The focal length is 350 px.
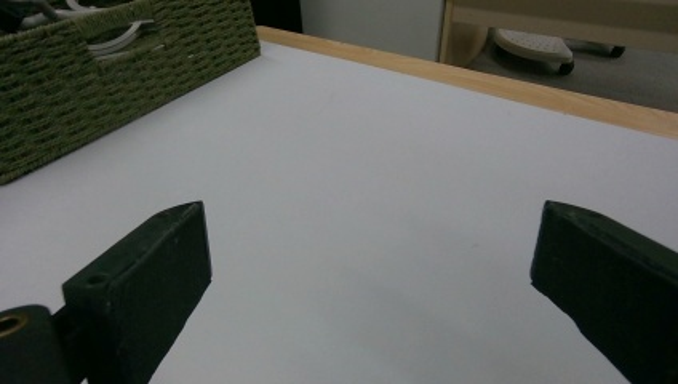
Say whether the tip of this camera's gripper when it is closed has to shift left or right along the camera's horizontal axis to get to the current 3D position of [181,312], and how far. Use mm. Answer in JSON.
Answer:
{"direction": "left", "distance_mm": 45}

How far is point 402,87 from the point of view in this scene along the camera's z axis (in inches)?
17.41

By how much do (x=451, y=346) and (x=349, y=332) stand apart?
0.207 ft

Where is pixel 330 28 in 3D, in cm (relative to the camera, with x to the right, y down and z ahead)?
(-4.0, -79.9, 169.2)

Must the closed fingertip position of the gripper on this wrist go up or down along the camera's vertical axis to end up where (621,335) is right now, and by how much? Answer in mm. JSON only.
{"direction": "down", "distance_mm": 22}

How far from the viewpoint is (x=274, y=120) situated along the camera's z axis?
0.409 m

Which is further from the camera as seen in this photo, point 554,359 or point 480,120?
point 480,120

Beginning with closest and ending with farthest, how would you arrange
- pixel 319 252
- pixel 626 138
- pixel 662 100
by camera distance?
pixel 319 252
pixel 626 138
pixel 662 100

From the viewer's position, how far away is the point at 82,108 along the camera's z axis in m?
0.383

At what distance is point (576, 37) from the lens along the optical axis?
116.6cm

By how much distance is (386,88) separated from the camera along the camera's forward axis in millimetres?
443

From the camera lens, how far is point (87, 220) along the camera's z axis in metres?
0.312

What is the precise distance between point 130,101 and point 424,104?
35.5cm

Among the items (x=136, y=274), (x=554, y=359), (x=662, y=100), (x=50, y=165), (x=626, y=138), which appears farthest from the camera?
(x=662, y=100)

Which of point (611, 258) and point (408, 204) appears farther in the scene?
point (408, 204)

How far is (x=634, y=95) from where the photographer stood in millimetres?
1423

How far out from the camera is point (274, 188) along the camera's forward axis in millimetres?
324

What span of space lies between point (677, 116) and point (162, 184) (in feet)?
1.794

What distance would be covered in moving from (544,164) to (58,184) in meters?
0.478

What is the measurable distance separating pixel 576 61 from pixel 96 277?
6.879 ft

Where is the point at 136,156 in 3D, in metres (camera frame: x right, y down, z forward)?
(-0.220, -0.039, 0.378)

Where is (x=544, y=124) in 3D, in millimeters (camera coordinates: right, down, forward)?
(218, -71, 365)

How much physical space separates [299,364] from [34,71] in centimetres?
38.0

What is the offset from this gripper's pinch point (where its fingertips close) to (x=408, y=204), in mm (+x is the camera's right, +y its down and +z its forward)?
(51, 4, 185)

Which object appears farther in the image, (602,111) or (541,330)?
(602,111)

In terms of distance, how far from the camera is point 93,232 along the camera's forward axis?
0.299 metres

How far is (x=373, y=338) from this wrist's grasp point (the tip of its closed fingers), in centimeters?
13.7
